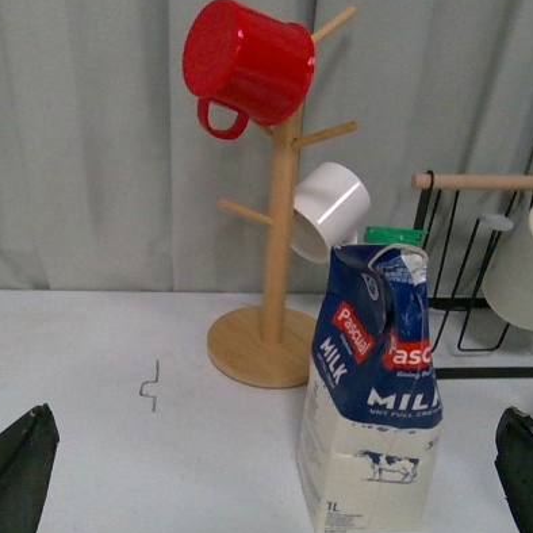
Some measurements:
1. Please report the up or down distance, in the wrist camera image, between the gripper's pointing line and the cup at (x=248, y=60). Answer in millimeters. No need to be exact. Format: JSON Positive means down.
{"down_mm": -29}
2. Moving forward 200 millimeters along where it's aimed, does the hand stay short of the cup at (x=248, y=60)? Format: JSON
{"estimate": true}
